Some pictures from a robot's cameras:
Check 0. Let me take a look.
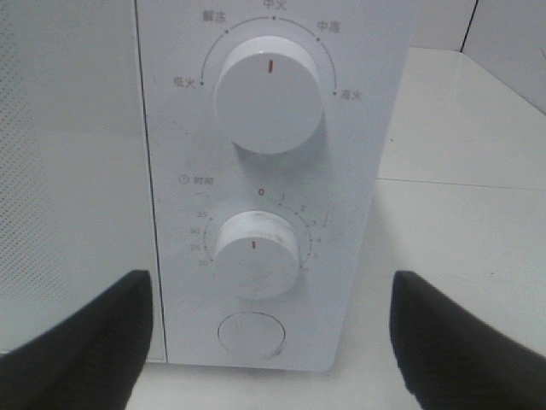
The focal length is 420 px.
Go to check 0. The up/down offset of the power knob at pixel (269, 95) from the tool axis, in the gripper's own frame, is 5.1cm up.
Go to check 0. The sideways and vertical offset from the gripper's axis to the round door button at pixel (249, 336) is 1.1cm left and 8.3cm down.
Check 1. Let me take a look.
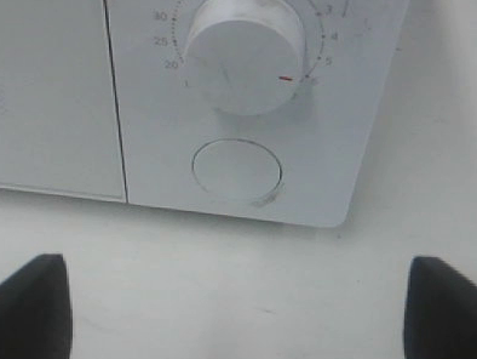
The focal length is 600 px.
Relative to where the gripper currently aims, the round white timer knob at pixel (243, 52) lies 0.4cm right and 3.3cm up.
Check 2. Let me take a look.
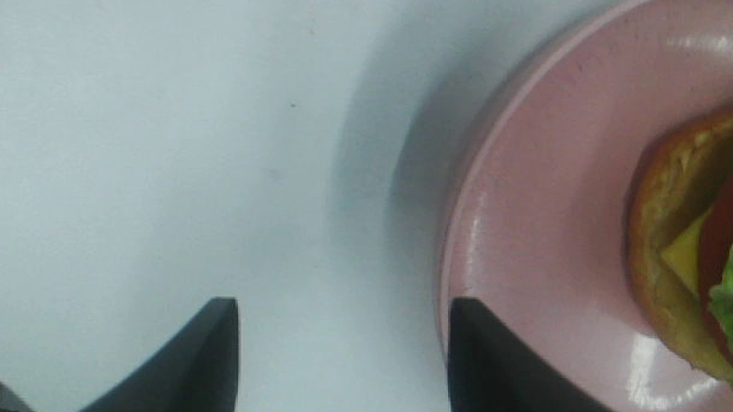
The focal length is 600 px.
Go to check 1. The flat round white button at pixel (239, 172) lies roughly 12.2cm from the fingertips.
